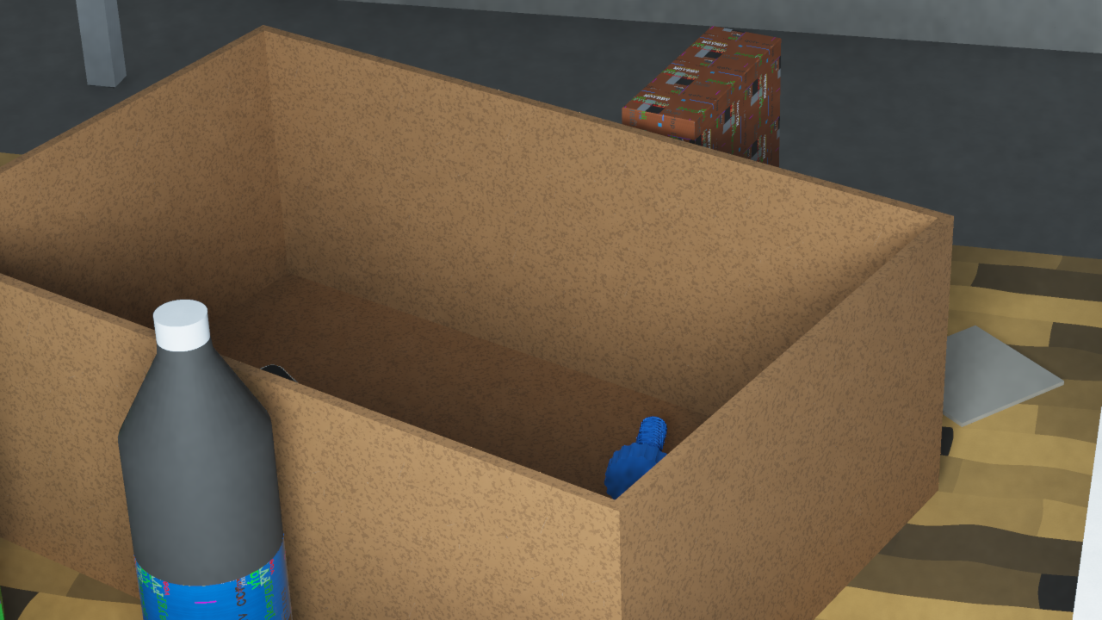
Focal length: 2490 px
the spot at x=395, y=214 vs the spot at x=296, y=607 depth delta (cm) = 37
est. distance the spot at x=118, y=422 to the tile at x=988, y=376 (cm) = 67
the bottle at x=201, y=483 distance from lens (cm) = 140
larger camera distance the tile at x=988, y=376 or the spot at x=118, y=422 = tile at x=988, y=376
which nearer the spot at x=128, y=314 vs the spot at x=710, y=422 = spot at x=710, y=422
